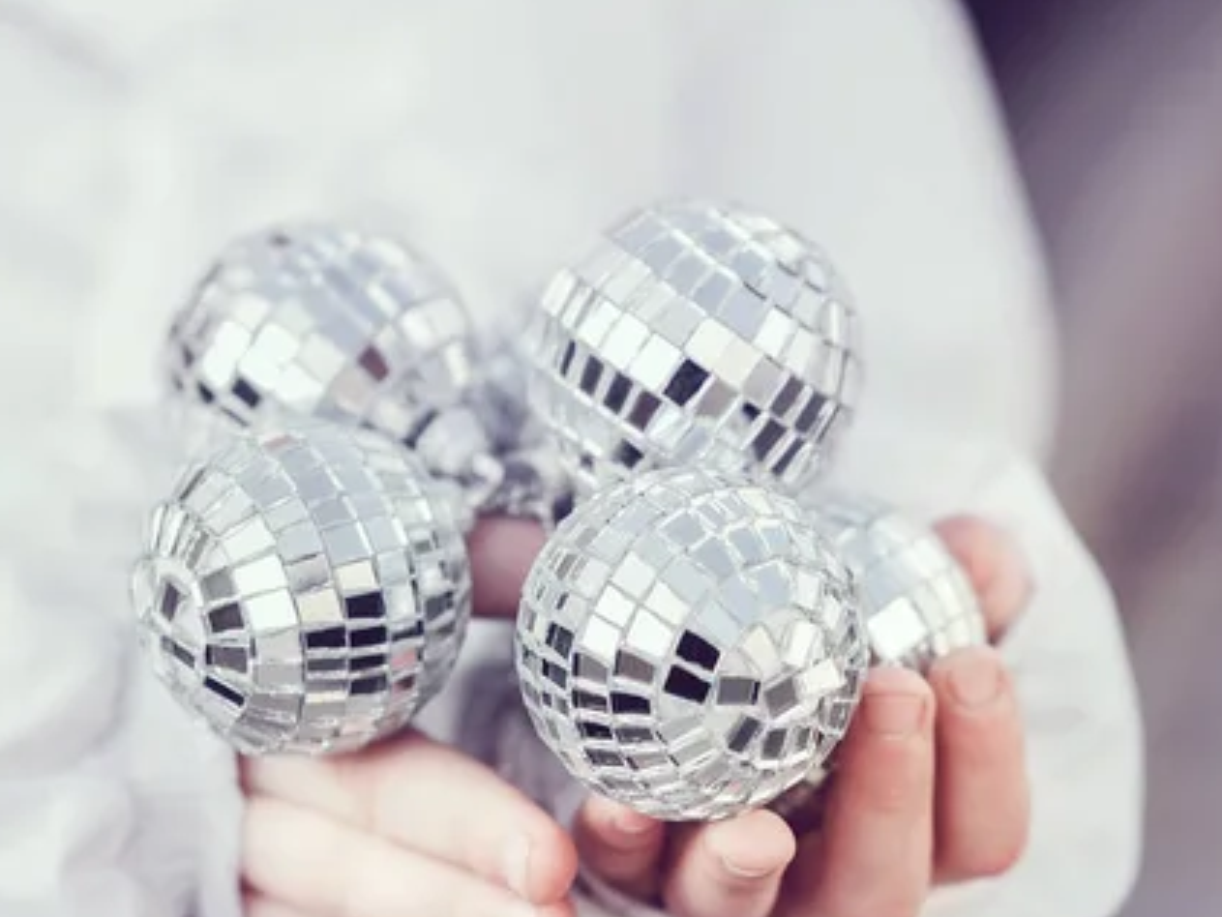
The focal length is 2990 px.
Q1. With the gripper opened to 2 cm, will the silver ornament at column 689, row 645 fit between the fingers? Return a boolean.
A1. False

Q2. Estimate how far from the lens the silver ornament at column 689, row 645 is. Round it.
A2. Its depth is about 42 cm.

